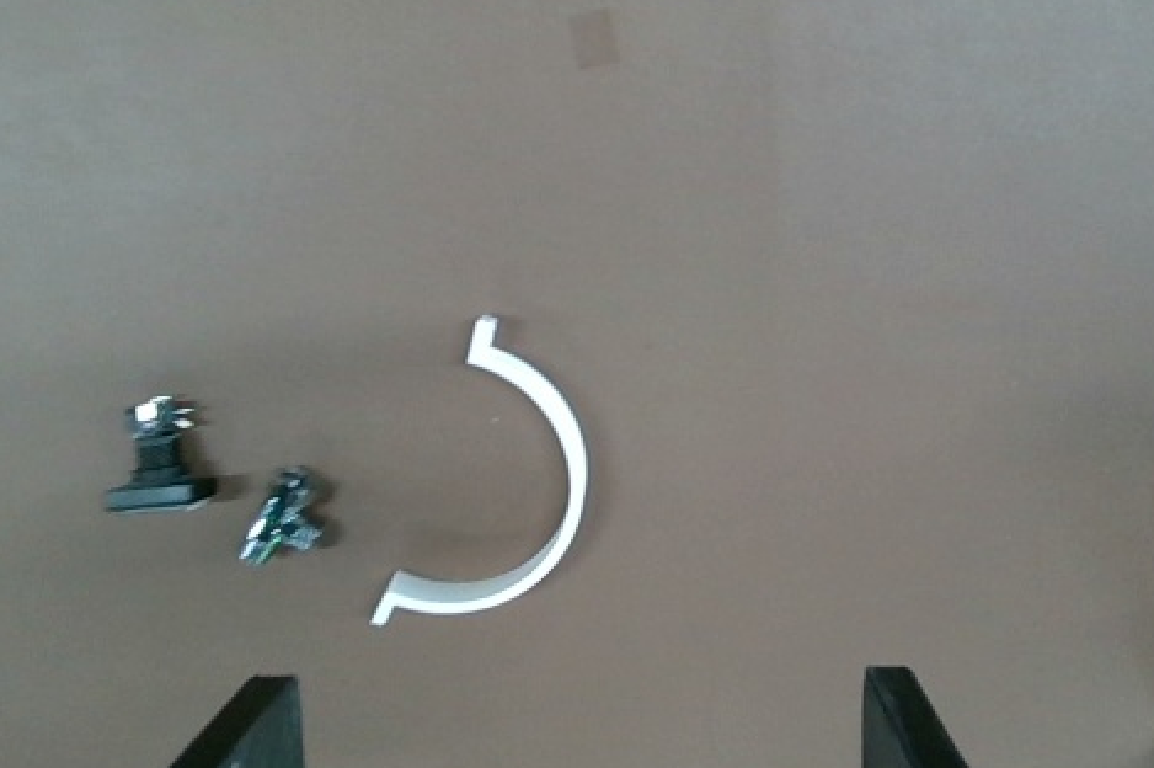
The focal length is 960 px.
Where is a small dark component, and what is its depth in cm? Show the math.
Pixel: (161, 483)
Edge pixels: (161, 397), (161, 508)
Apparent span = 508 − 397 = 111 px
Actual span ≈ 6.4 cm
Distance = focal length × actual span ÷ apparent span = 960 × 6.4 ÷ 111 = 55.4 cm
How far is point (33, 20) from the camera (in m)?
0.519
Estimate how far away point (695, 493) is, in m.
0.570
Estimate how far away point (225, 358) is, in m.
0.553
